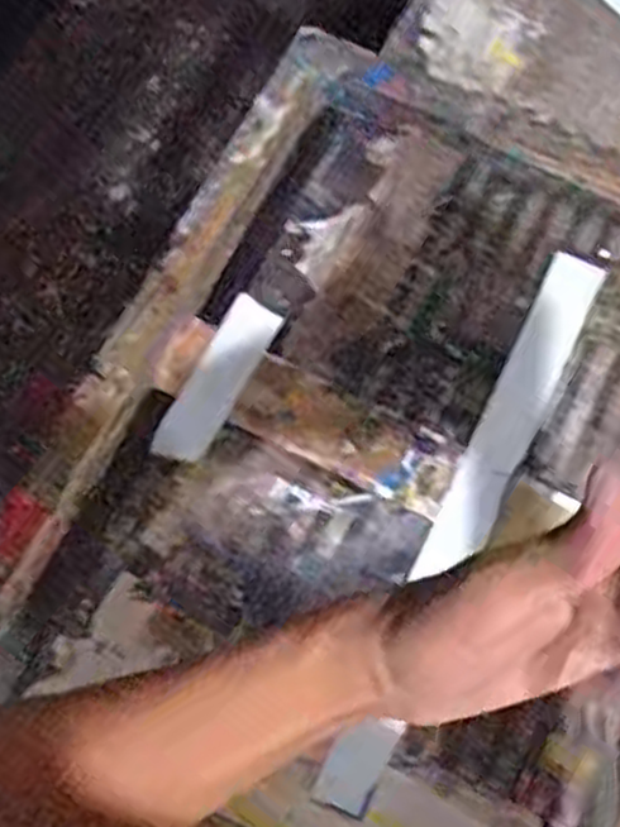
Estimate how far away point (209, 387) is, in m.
0.71
